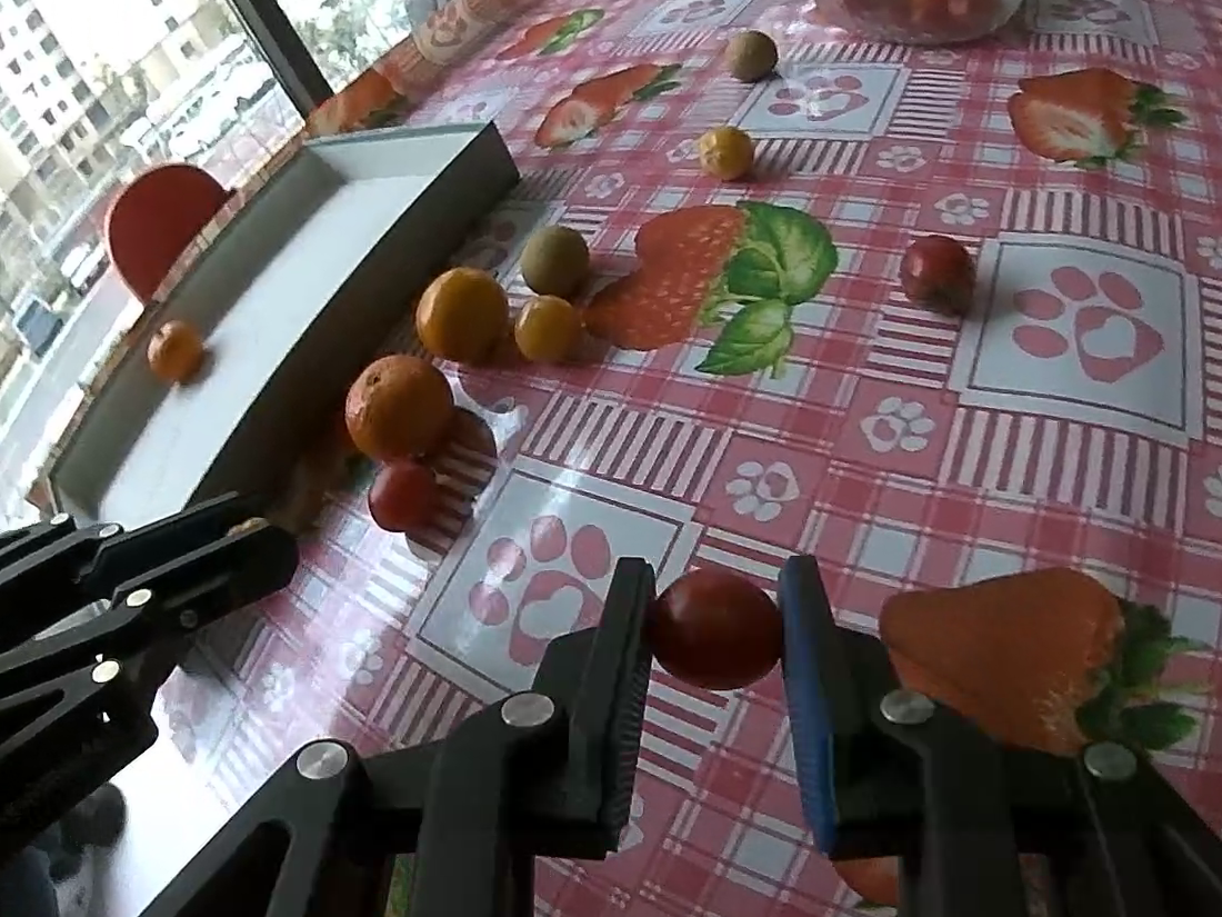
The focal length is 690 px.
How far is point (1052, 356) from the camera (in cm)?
18.1
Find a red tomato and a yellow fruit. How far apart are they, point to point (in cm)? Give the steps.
Red tomato: at (713, 628), depth ≈ 11.3 cm
Yellow fruit: at (725, 152), depth ≈ 26.0 cm
Difference across the image ≈ 14.0 cm
Depth difference = 26.0 - 11.3 = 14.7 cm
Straight-line distance = sqrt(difference across the image^2 + depth difference^2) = sqrt(14.0^2 + 14.7^2) = 20.3 cm
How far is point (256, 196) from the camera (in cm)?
37.6
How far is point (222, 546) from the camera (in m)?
0.139
